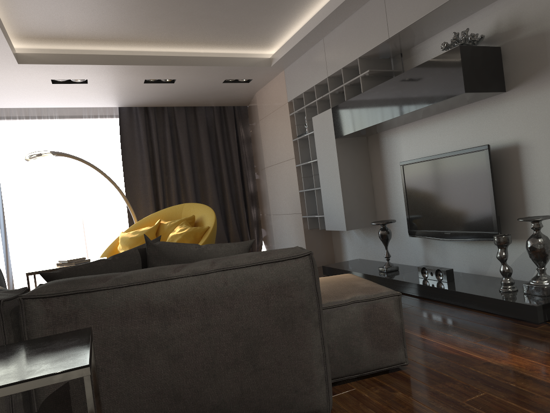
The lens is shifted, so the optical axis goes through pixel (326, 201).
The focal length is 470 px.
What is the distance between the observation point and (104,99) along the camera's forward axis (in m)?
6.26

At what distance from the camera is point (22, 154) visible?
6.58 meters

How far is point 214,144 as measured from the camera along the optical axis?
770 cm

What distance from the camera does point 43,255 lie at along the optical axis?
664 centimetres

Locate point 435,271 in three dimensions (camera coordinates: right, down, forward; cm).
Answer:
(86, 56, 375)

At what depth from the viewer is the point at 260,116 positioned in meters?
6.86

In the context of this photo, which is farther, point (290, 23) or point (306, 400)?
point (290, 23)

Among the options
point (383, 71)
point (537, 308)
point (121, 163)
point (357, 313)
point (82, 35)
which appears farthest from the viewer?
point (121, 163)

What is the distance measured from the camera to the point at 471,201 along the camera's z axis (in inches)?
141

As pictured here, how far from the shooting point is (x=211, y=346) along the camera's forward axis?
170 centimetres

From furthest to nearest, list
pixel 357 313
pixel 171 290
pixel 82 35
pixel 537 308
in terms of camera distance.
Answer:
pixel 82 35, pixel 537 308, pixel 357 313, pixel 171 290

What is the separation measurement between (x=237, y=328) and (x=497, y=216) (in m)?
2.27

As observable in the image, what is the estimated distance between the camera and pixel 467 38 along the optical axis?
331 centimetres

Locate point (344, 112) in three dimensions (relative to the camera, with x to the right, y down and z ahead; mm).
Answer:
(169, -878, 4661)

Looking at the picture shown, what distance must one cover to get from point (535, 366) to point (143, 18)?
416cm

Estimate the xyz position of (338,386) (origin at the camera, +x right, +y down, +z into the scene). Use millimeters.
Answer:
(53, 859, 2194)

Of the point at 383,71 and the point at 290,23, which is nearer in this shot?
the point at 383,71

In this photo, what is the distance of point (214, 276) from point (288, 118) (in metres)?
4.38

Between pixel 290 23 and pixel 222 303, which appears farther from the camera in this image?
pixel 290 23

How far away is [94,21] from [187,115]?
3241 millimetres

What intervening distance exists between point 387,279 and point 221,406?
8.43 ft

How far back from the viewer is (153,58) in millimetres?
5097

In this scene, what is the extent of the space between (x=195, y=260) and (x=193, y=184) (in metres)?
5.59
